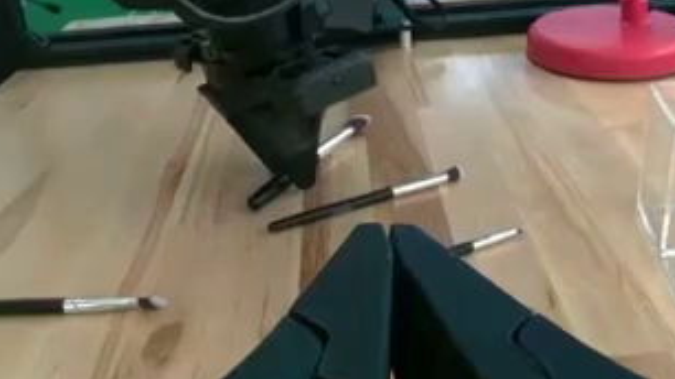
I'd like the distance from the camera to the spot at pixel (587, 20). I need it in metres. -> ~0.667 metres
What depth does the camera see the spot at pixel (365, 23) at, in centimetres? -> ~47.1 centimetres
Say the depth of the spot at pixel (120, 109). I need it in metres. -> ~0.624 metres
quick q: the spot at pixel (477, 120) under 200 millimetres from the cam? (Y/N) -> N
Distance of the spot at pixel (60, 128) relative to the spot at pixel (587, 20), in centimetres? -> ~48.6 centimetres
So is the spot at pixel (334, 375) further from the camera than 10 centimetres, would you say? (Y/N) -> N
